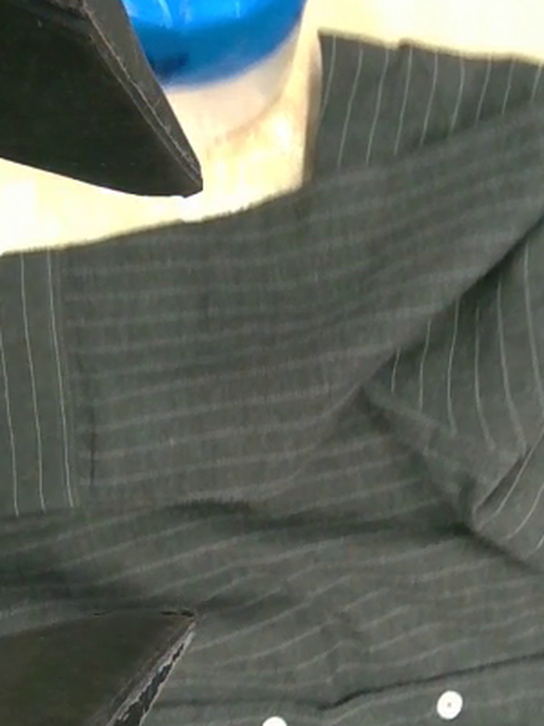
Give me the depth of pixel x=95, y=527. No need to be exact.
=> 29 centimeters.
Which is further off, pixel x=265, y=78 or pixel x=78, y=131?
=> Pixel x=265, y=78.
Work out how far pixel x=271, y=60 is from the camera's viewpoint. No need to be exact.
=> 32 centimeters.
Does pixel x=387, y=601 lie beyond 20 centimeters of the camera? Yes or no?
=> Yes.
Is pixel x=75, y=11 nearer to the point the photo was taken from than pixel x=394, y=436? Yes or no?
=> Yes.
